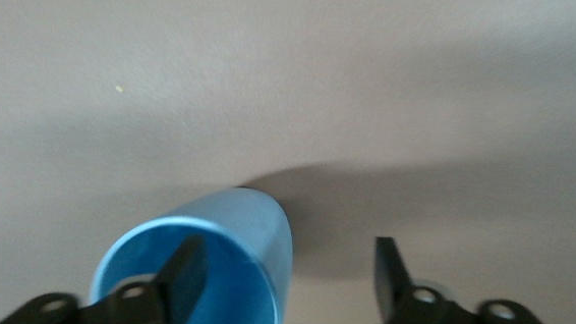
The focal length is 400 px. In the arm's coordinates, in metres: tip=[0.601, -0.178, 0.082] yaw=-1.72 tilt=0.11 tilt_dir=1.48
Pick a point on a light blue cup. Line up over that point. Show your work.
Light blue cup: at (253, 228)
Spot straight below the gripper: (313, 203)
Gap right in the image ≈ -0.017 m
Gap up in the image ≈ 0.013 m, after correcting for the viewing angle (in raw pixels, the point is below the landing spot)
Image right, in the arm's axes = (cos(yaw), sin(yaw)) = (cos(-1.72), sin(-1.72)) = (-0.149, -0.989)
Image up, in the arm's axes = (-sin(yaw), cos(yaw)) = (0.989, -0.149)
Move = gap right * image right + gap up * image up = -0.017 * (-0.149, -0.989) + 0.013 * (0.989, -0.149) = (0.015, 0.015) m
Goal = tip + move = (0.601, -0.178) + (0.015, 0.015) = (0.616, -0.163) m
Distance to move = sqrt(0.015^2 + 0.015^2) = 0.021 m
Already lined up (within 0.02 m)? 0.021 >= 0.02, so no
